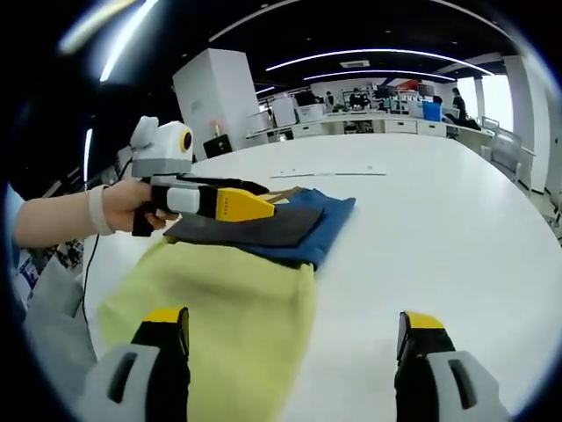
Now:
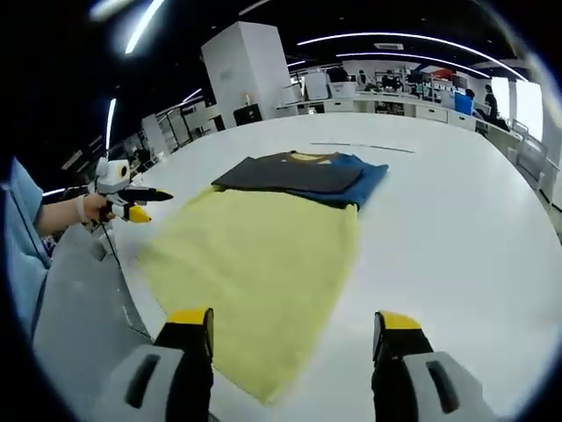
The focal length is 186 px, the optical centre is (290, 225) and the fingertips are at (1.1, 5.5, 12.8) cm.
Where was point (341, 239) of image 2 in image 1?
[293, 309]
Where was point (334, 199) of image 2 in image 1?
[286, 256]
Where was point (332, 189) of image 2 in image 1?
[285, 242]
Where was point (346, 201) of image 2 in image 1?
[300, 260]
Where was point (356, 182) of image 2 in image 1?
[316, 228]
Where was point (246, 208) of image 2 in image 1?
[196, 266]
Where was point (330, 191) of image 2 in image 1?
[283, 244]
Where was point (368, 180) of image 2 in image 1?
[330, 223]
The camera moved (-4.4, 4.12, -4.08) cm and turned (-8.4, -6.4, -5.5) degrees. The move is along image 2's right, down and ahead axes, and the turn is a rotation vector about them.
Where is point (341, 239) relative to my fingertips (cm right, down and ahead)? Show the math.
Same point in image 1: (293, 309)
Lens distortion: too large to triangulate
Depth by eye ≈ 20.4 cm
Right of the camera = (x − centre x) × depth / focal length = (341 − 290) × 20.4 / 186 = 5.6 cm
Down from the camera = (y − centre y) × depth / focal length = (239 − 225) × 20.4 / 186 = 1.5 cm
Offset = (right, down, depth) − fingertips = (5.6, 1.5, 20.4) − (1.1, 5.5, 12.8) = (4.5, -4.0, 7.6) cm
Would the fingertips close on that exact spot? no
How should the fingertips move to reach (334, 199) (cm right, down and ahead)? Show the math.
Same point in image 1: (286, 256)
Lens distortion: small
Corrected for the turn = (286, 256) rotated by (8.4, 6.4, 5.5) degrees = (305, 229)
Parallax in y = 229 − 199 = 30 px
Pixels from centre = 229 − 225 = 4 px
Depth = (focal length × move down − pixels from centre × move ahead) / parallax = (186 × 4.12 − 4 × (-4.08)) / 30 = (766.32 − (-16.32)) / 30 = 782.64 / 30 = 26.1 cm
Right of the camera = (x − centre x) × depth / focal length = (334 − 290) × 26.1 / 186 = 6.2 cm
Down from the camera = (y − centre y) × depth / focal length = (199 − 225) × 26.1 / 186 = -3.6 cm
Offset = (right, down, depth) − fingertips = (6.2, -3.6, 26.1) − (1.1, 5.5, 12.8) = (5.1, -9.1, 13.3) cm
Would the fingertips close on that exact spot? no
